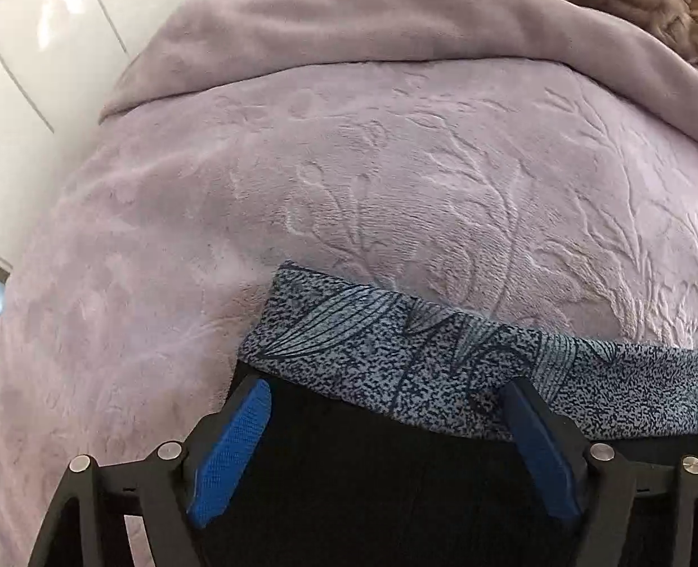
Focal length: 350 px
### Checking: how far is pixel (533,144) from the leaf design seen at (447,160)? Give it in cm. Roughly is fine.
About 5 centimeters.

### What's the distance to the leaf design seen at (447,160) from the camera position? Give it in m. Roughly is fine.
Its depth is about 0.15 meters.

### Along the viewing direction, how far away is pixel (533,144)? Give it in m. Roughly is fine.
Approximately 0.14 meters.

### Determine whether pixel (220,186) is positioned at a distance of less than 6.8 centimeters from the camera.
nope

